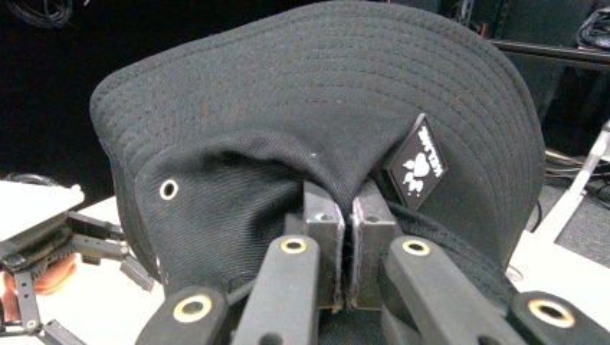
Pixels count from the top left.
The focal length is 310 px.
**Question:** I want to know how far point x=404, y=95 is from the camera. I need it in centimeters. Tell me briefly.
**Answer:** Looks like 12.4 centimetres.

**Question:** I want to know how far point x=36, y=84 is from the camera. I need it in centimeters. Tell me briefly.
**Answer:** Looks like 90.0 centimetres.

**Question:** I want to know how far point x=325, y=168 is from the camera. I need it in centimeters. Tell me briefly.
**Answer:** Looks like 9.3 centimetres.

